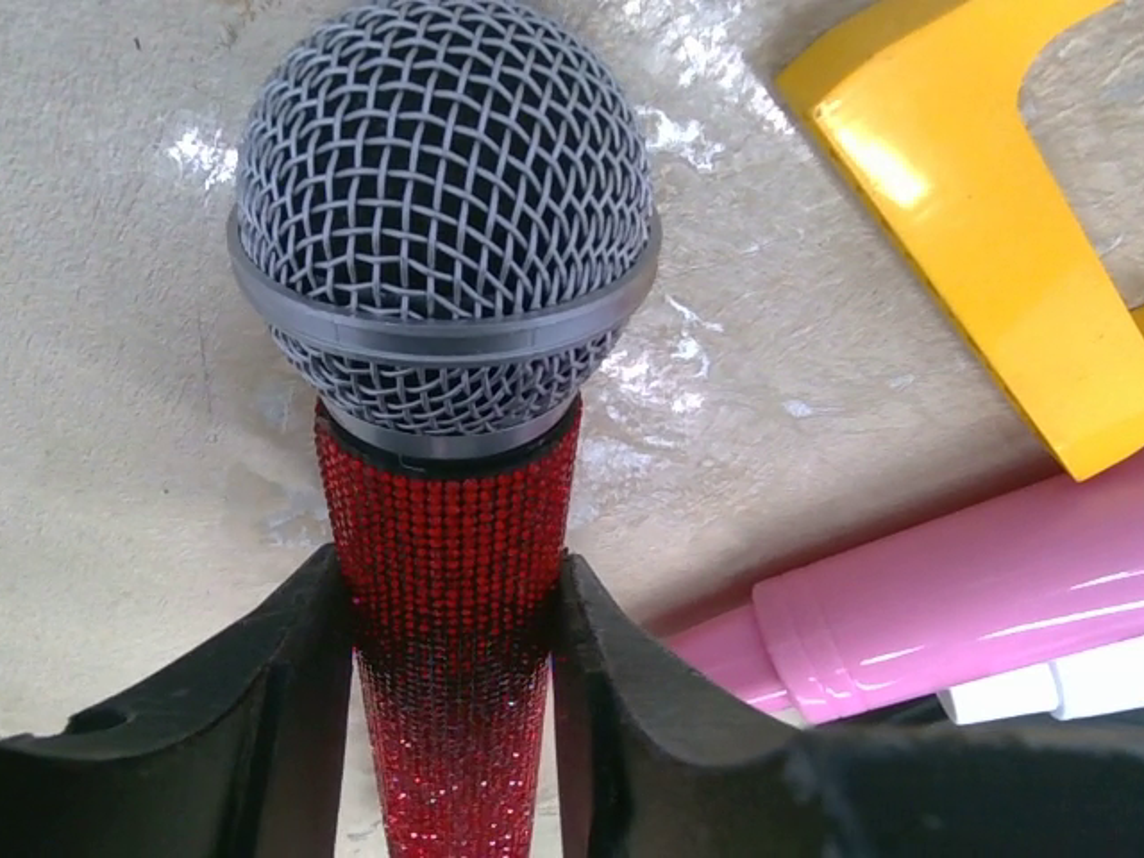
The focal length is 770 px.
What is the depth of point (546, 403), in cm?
9.0
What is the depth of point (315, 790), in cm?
10.4
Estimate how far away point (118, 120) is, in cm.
11.2
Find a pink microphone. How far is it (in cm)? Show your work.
Position in the image: (1016, 572)
Opposite edges: (950, 515), (1006, 671)
Apparent span = sqrt((1006 - 950)**2 + (671 - 515)**2) = 166 px
True span ~ 3.2 cm
Distance = focal length * true span / apparent span = 770 * 3.2 / 166 = 14.8 cm
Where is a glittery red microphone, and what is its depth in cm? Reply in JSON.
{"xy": [440, 215], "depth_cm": 7.4}
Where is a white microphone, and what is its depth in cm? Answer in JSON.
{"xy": [1139, 669], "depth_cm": 15.7}
